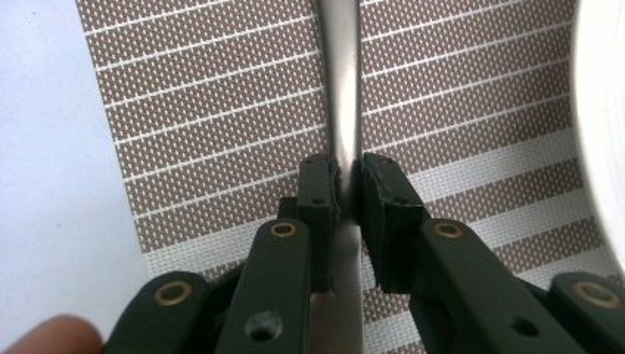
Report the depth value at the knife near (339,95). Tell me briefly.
10.3 cm or so.

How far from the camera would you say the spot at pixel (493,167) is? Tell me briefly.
Somewhere near 11.5 cm.

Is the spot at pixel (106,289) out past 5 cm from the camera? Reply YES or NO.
YES

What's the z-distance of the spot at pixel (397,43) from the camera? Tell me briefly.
Roughly 11.5 cm.

